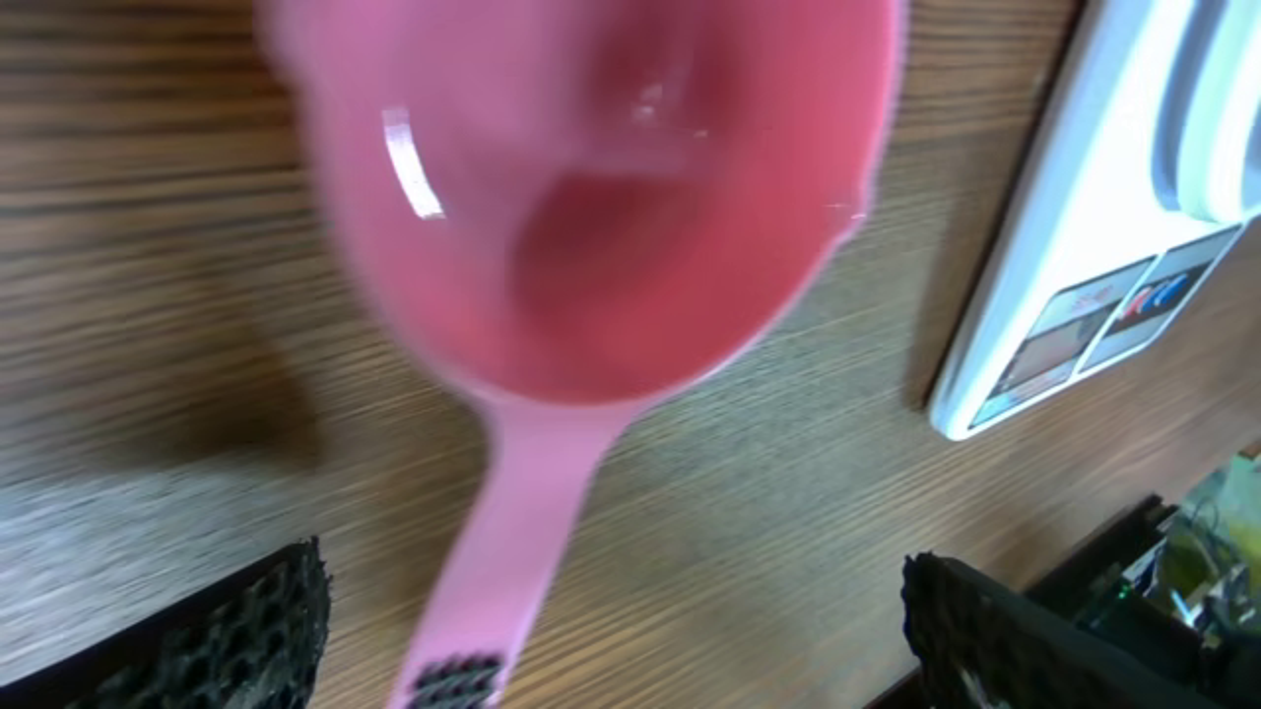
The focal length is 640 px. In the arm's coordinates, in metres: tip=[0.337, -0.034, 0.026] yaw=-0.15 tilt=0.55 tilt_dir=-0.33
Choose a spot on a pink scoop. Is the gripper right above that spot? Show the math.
Pink scoop: at (597, 160)
Spot straight below the gripper: (517, 432)
Error right in the image ≈ 0.016 m
Error up in the image ≈ 0.052 m
Image right, in the arm's axes = (cos(yaw), sin(yaw)) = (cos(-0.15), sin(-0.15)) = (0.989, -0.149)
Image up, in the arm's axes = (-sin(yaw), cos(yaw)) = (0.149, 0.989)
Move = error right × image right + error up × image up = 0.016 × (0.989, -0.149) + 0.052 × (0.149, 0.989) = (0.024, 0.049) m
New position = tip + move = (0.337, -0.034) + (0.024, 0.049) = (0.361, 0.015) m
Length of the move = √(0.024² + 0.049²) = 0.055 m
Lined up (within 0.02 m)? 0.055 ≥ 0.02, so no
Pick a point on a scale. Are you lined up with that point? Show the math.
Scale: at (1135, 199)
Spot straight below the gripper: (517, 432)
Error right in the image ≈ 0.176 m
Error up in the image ≈ 0.026 m
Image right, in the arm's axes = (cos(yaw), sin(yaw)) = (cos(-0.15), sin(-0.15)) = (0.989, -0.149)
Image up, in the arm's axes = (-sin(yaw), cos(yaw)) = (0.149, 0.989)
Move = error right × image right + error up × image up = 0.176 × (0.989, -0.149) + 0.026 × (0.149, 0.989) = (0.178, -0.001) m
New position = tip + move = (0.337, -0.034) + (0.178, -0.001) = (0.515, -0.035) m
Length of the move = √(0.178² + (-0.001)²) = 0.178 m
Lined up (within 0.02 m)? 0.178 ≥ 0.02, so no
